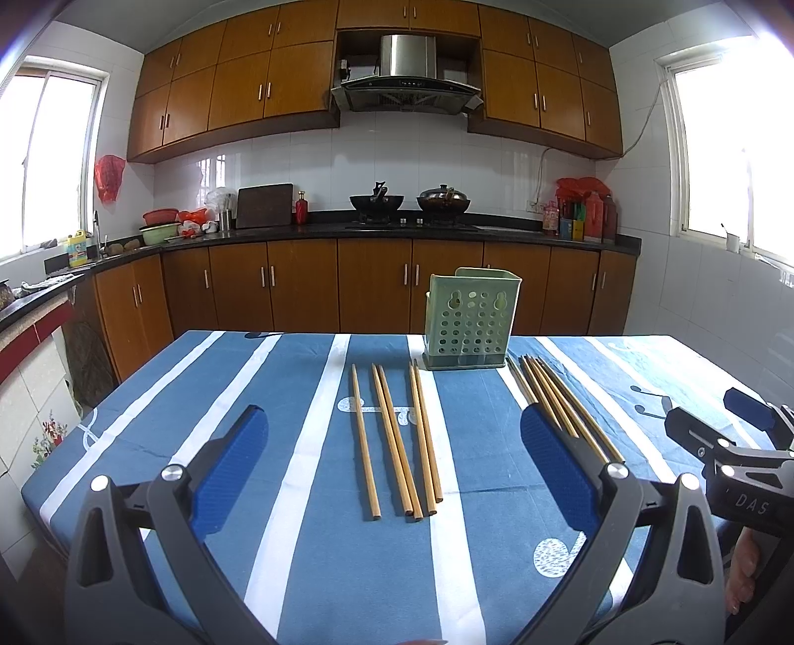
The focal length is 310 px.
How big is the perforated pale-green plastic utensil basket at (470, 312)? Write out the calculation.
True size ≈ 15.7 cm
Edges: (470, 368), (474, 267)
Apparent size = √((474 - 470)² + (368 - 267)²) = 101 px
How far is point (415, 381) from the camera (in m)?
0.416
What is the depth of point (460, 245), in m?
1.537
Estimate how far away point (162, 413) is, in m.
0.302
